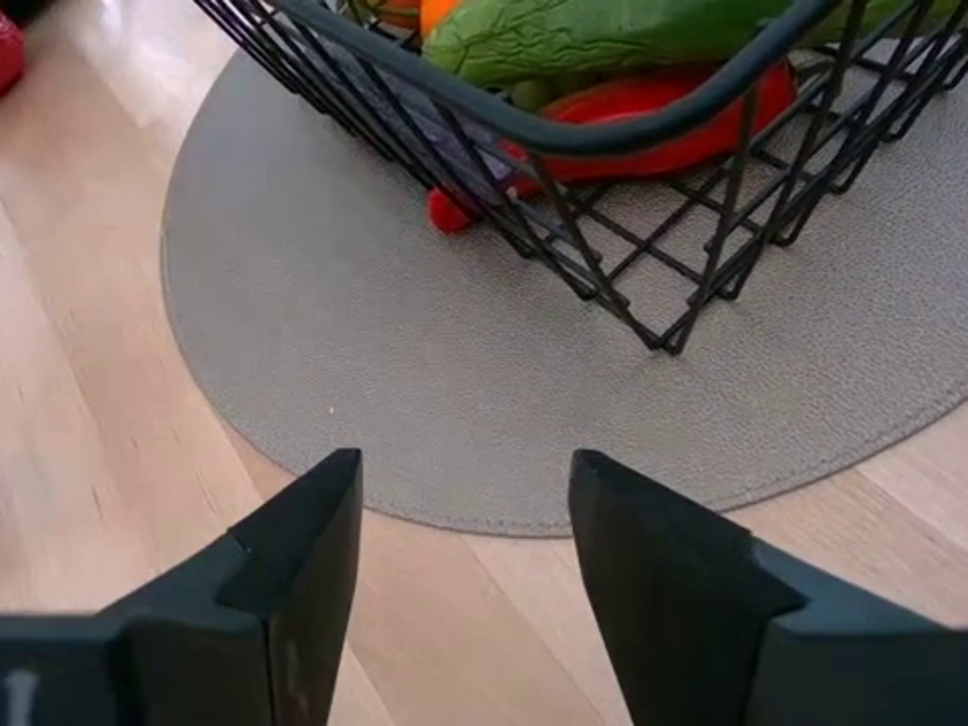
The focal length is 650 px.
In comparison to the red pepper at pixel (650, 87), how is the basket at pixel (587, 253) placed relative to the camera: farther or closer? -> closer
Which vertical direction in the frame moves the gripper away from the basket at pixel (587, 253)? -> down
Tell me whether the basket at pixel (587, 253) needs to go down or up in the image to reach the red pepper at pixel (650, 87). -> up
